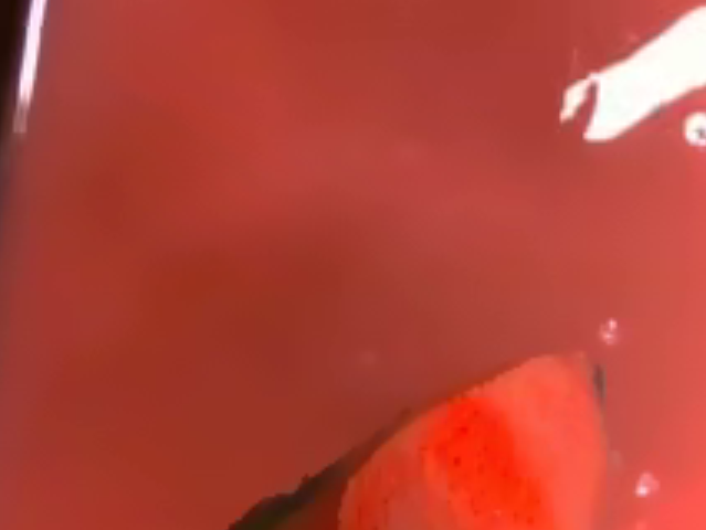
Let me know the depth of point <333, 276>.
17.8 centimeters
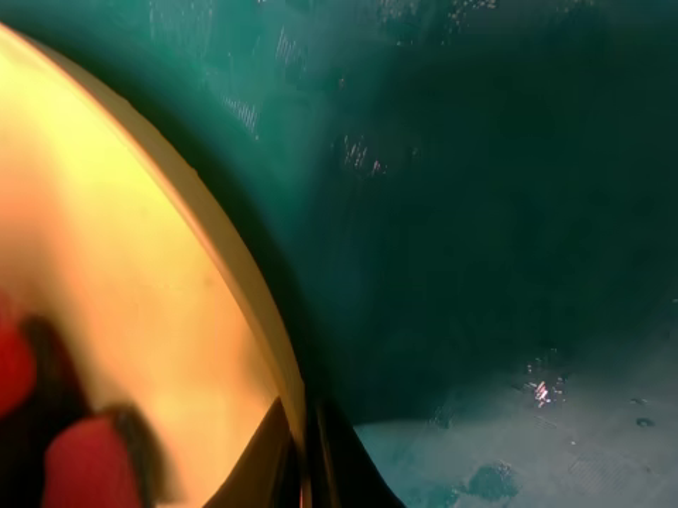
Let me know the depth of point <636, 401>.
7.7 centimeters
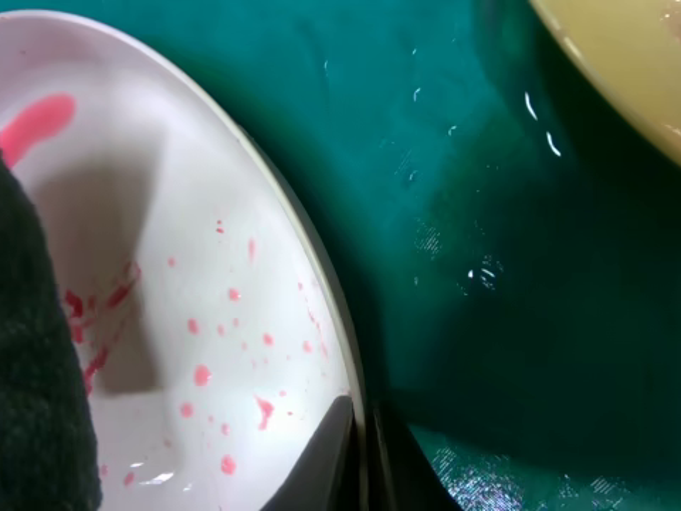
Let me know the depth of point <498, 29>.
8.3 centimeters
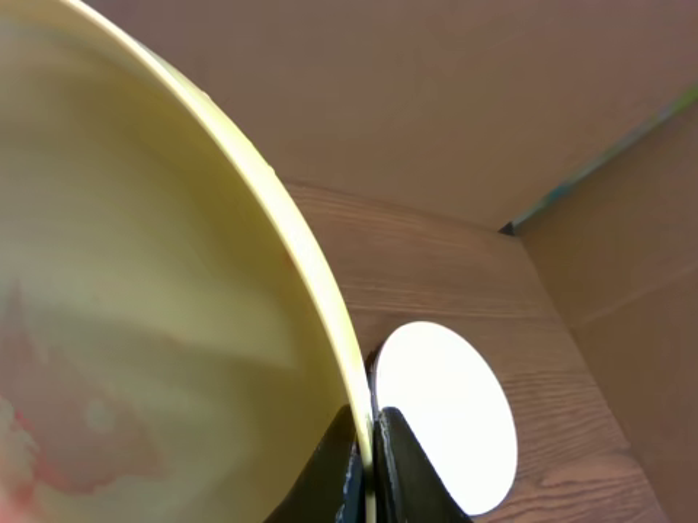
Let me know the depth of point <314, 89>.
45.4 centimeters
